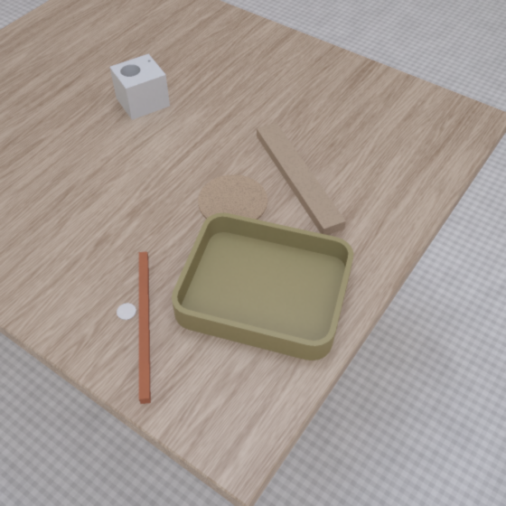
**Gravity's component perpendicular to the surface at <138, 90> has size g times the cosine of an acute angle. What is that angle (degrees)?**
90

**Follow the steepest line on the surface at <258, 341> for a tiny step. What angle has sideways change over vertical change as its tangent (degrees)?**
0

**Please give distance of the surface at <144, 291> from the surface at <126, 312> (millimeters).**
34

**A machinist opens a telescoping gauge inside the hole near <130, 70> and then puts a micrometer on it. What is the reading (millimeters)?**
32

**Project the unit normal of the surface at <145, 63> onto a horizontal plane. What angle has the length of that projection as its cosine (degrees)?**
90

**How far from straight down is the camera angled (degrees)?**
38

